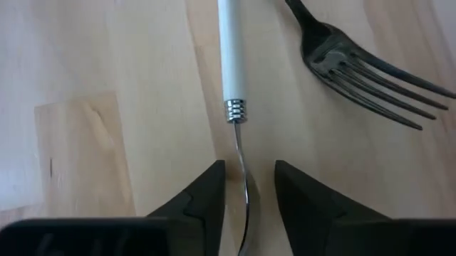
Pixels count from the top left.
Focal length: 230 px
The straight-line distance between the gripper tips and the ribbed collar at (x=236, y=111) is 3 centimeters.
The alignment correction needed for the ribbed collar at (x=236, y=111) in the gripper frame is 1 centimeter to the left and 3 centimeters up.
